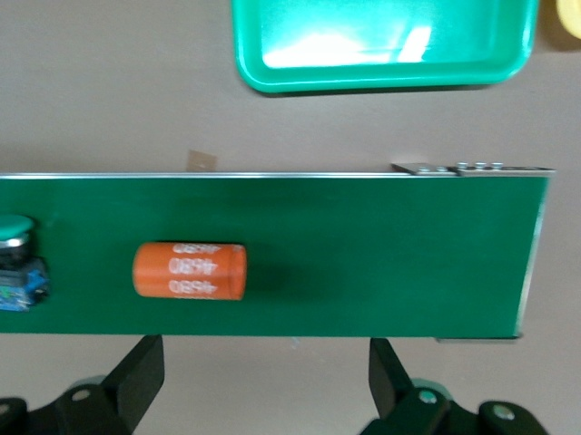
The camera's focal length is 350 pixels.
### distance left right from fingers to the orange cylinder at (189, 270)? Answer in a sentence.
Laterally, the orange cylinder at (189, 270) lies away from the gripper tips by 6.7 cm left.

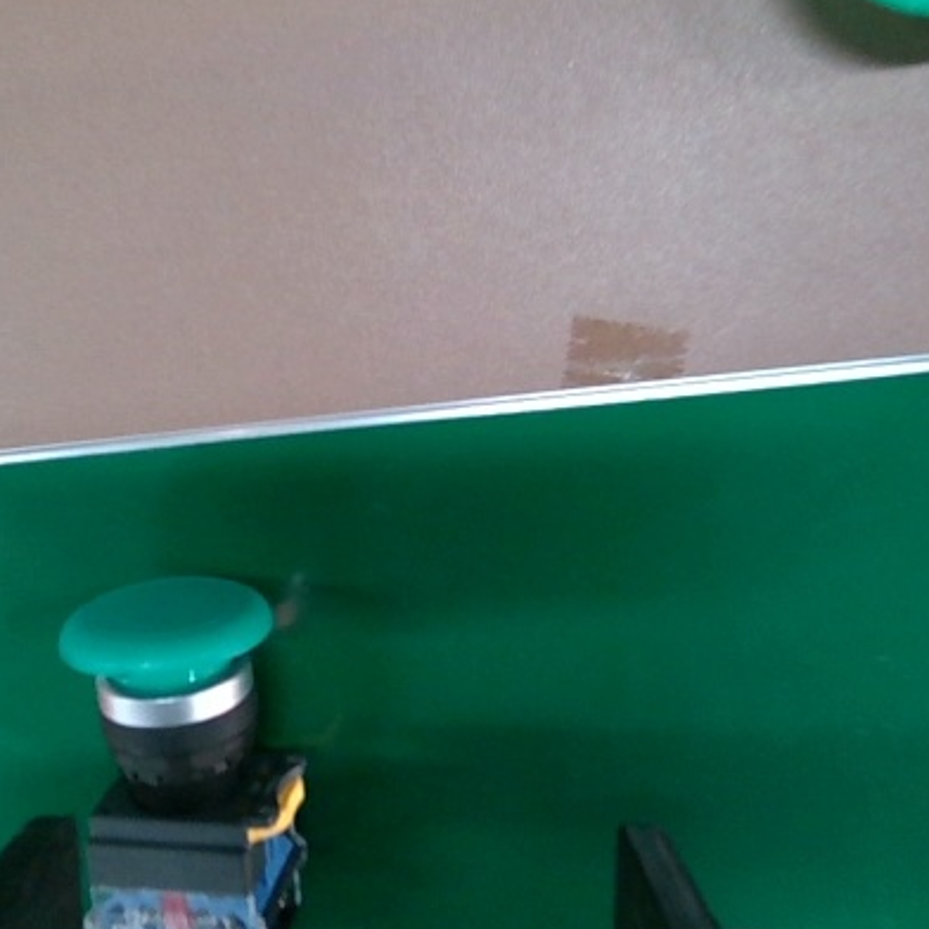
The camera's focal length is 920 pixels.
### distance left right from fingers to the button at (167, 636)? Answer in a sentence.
Laterally, the button at (167, 636) lies away from the gripper tips by 3.6 cm left.

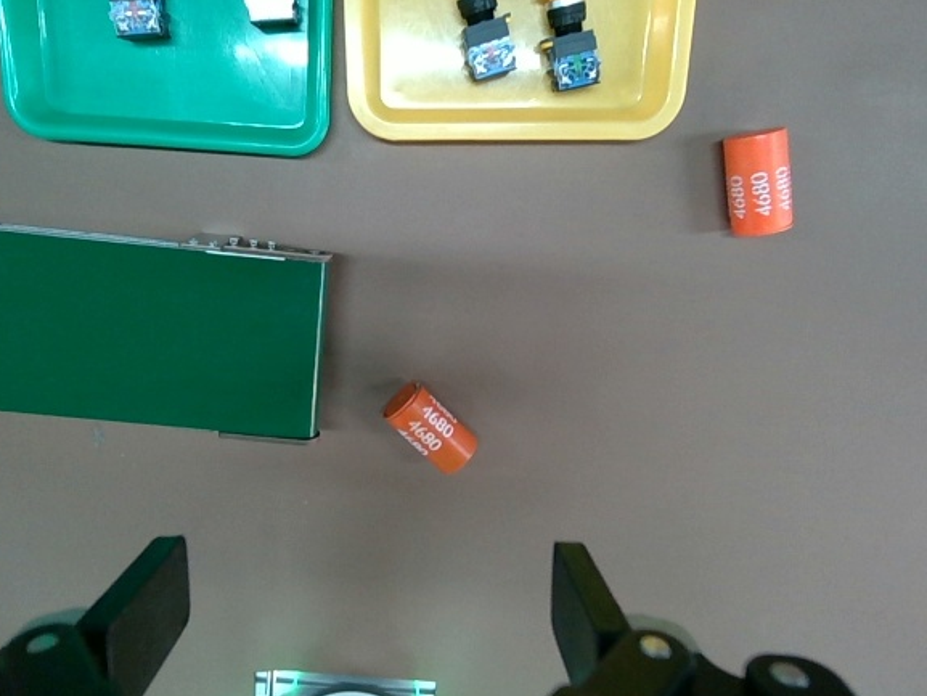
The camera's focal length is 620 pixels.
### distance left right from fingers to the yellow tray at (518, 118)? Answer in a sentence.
Laterally, the yellow tray at (518, 118) lies away from the gripper tips by 9.5 cm right.

